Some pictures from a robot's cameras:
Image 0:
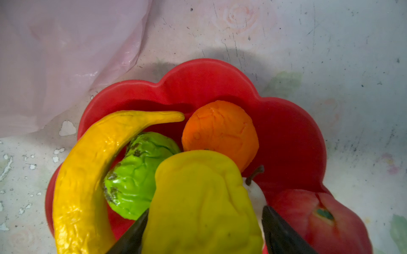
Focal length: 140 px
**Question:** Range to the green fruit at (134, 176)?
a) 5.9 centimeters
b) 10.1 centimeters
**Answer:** b

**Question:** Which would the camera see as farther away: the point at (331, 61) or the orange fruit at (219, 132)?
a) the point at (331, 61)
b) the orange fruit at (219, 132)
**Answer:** a

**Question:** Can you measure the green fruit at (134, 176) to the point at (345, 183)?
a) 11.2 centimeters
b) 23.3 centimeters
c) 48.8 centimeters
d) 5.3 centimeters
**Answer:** b

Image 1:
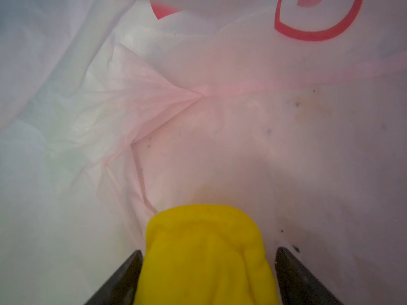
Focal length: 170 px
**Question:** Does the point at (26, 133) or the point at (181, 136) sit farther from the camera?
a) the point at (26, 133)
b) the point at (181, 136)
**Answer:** a

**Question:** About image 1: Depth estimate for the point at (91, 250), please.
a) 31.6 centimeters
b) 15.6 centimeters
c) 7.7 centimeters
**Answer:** b

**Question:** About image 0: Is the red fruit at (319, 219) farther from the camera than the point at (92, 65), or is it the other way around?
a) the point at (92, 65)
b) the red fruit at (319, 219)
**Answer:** a

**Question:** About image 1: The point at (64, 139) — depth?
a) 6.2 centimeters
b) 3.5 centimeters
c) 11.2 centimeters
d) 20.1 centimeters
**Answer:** d

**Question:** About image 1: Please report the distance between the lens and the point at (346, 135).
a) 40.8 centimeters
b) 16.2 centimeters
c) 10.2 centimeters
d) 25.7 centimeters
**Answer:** c

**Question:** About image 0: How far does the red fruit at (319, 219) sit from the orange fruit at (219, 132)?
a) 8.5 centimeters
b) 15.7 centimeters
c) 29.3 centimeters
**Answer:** a

